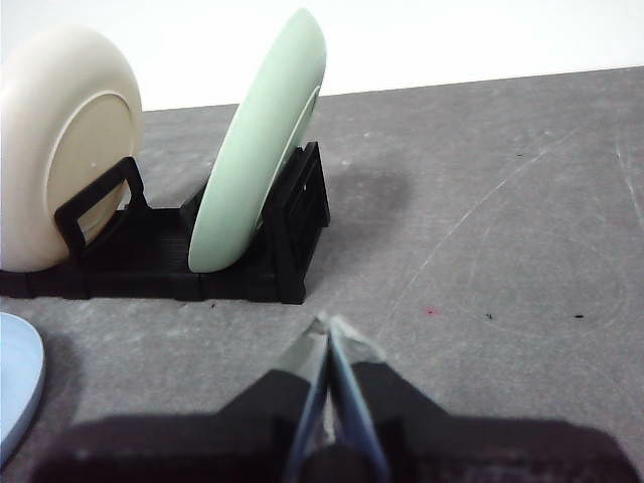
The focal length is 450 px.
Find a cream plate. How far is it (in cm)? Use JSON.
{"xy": [59, 131], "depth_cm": 30.2}
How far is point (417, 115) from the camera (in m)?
0.611
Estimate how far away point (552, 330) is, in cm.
27.4
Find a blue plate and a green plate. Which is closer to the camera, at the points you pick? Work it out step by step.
Blue plate: pixel (15, 378), depth ≈ 29.0 cm
Green plate: pixel (257, 151), depth ≈ 24.2 cm
Compare the depths: 24.2 < 29.0
Answer: green plate
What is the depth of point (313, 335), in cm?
11.5
